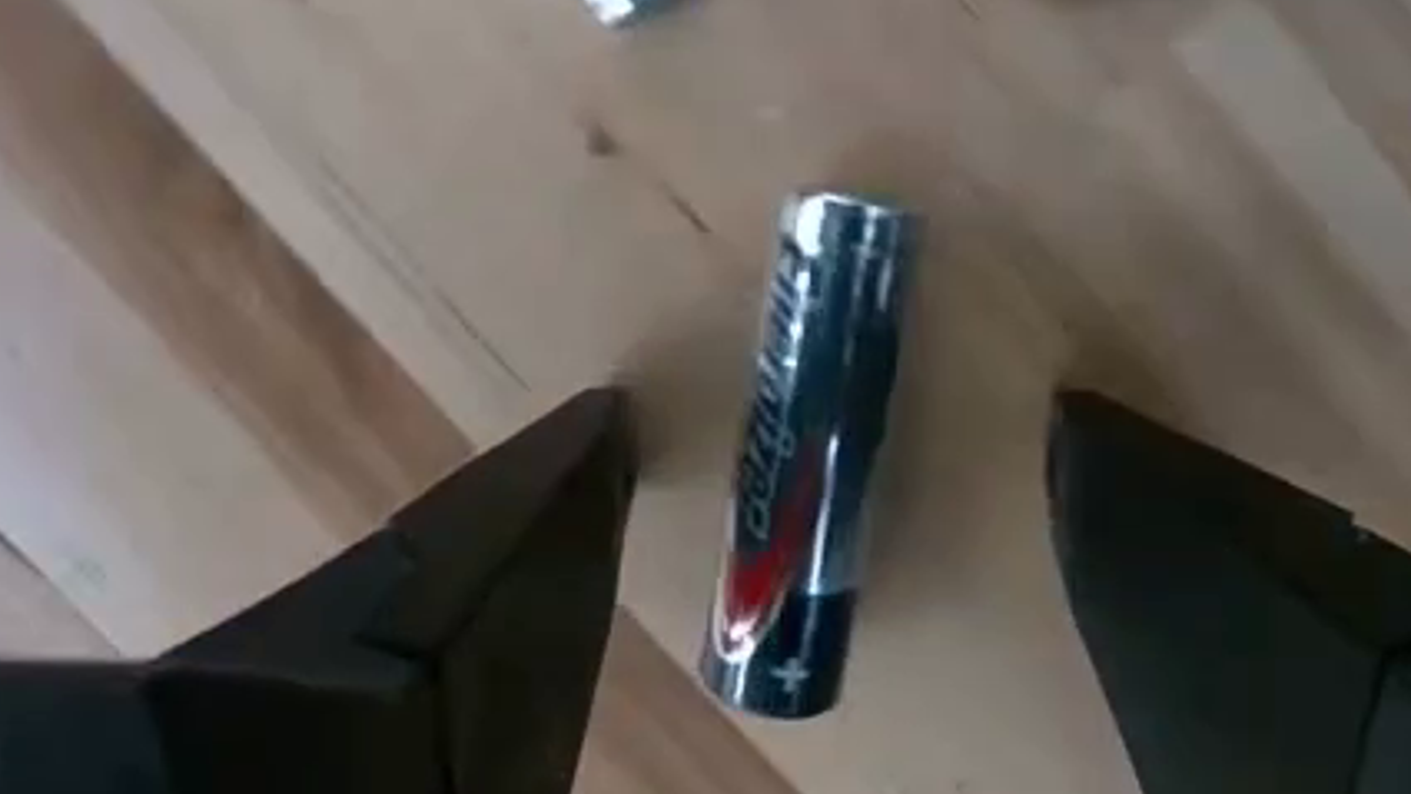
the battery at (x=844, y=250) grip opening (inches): 0.4
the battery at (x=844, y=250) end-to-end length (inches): 1.8
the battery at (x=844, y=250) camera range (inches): 3.6
